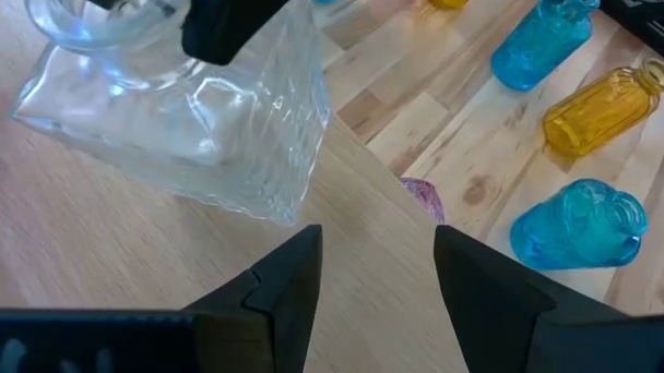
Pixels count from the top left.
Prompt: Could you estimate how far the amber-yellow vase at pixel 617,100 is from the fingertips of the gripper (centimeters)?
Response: About 33.4 cm.

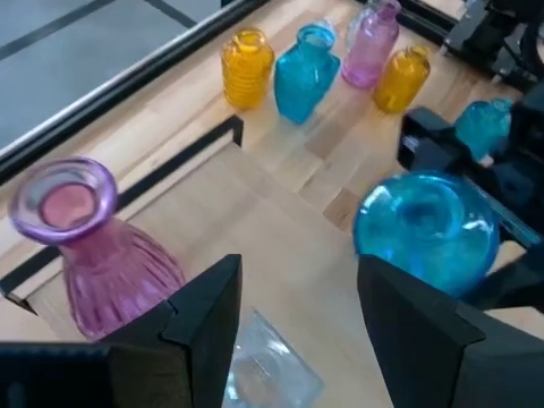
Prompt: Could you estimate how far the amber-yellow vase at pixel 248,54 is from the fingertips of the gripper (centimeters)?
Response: About 42.5 cm.

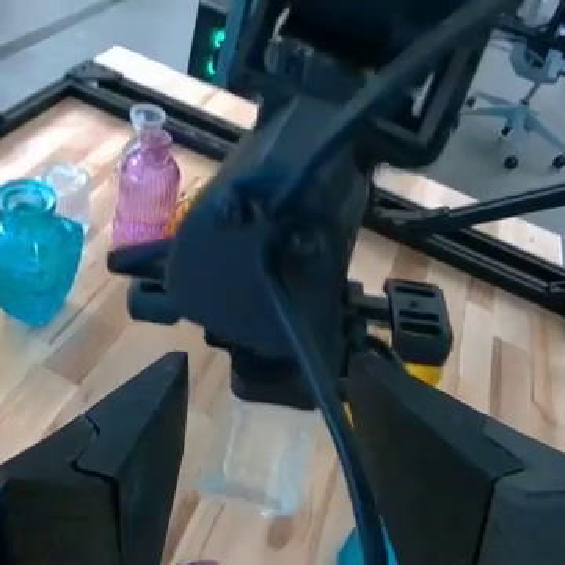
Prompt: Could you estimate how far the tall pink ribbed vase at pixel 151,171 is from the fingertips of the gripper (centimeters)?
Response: About 41.3 cm.

